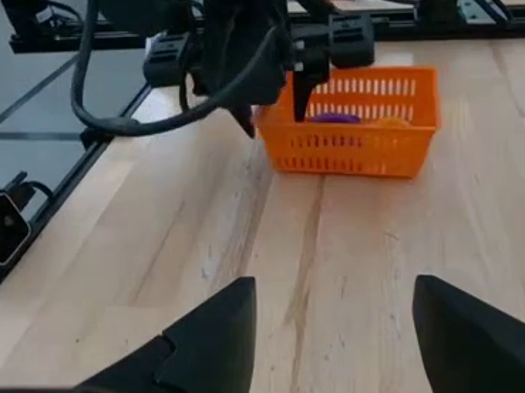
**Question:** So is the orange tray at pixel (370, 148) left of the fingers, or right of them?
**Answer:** Right

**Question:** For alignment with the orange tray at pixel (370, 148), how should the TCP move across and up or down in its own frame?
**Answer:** Right: 5.4 cm / down: 2.4 cm

